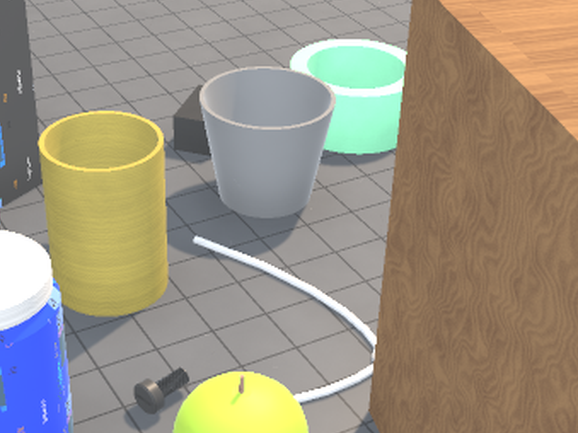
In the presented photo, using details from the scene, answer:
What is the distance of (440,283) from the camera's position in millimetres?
495

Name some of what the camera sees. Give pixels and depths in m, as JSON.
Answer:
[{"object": "cup", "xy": [260, 154], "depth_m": 0.738}]

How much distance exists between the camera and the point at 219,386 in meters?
0.541

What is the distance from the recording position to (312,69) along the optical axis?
89.5cm

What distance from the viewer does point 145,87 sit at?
3.068 feet

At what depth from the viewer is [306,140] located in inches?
29.17

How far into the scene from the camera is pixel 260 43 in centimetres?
101.6
